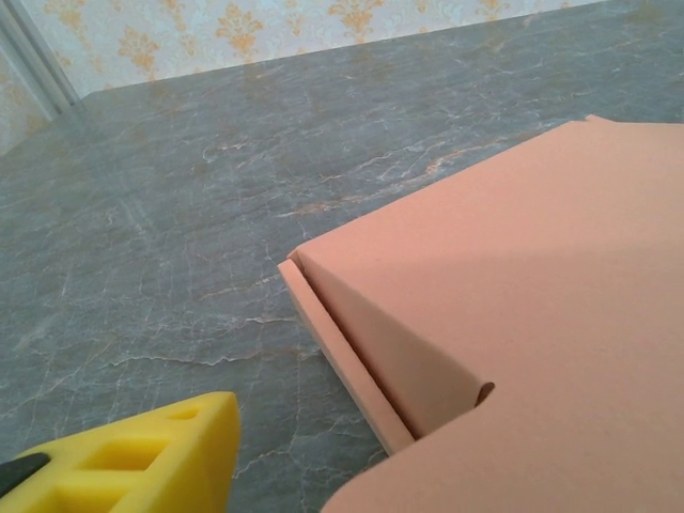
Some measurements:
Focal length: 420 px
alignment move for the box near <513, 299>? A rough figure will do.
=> Right: 0.05 m; up: 0.01 m.
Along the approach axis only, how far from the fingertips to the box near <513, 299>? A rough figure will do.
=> 0.03 m.
